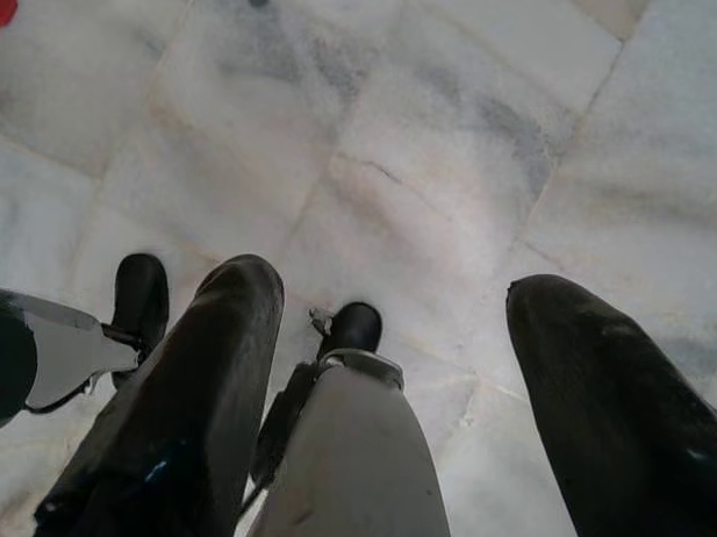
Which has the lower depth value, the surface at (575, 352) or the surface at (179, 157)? The surface at (575, 352) is closer to the camera.
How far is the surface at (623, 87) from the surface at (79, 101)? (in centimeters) Roughly 73.1cm.
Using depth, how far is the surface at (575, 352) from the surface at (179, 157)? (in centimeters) They're about 64.4cm apart.
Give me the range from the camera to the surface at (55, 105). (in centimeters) About 63.7cm from the camera.
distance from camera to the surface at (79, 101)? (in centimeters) Estimated at 63.5cm.
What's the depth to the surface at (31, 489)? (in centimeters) 64.8cm, roughly.
